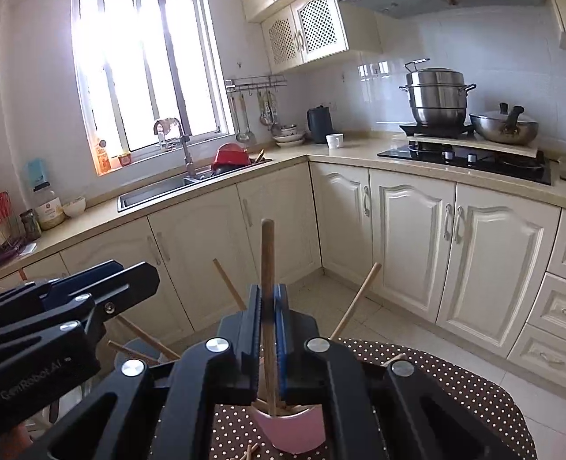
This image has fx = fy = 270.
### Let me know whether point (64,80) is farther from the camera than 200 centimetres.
no

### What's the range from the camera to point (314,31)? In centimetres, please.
128.5 centimetres

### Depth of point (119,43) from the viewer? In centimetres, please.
120.6 centimetres

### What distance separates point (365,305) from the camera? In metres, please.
1.405 metres

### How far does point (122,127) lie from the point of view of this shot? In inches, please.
55.0 inches

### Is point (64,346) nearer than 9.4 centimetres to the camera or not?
yes

